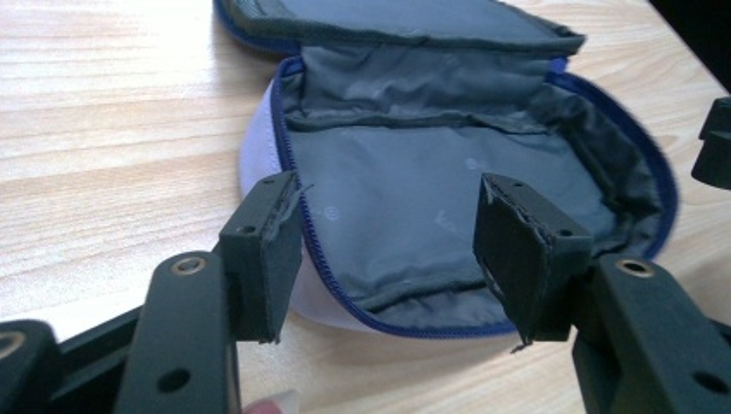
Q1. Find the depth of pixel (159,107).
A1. 0.170 m

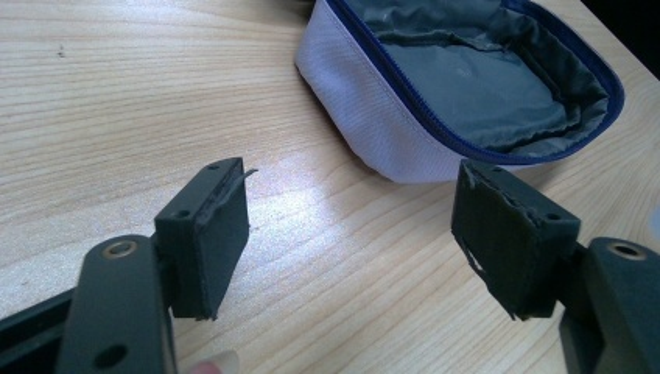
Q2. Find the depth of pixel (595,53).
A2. 0.243 m

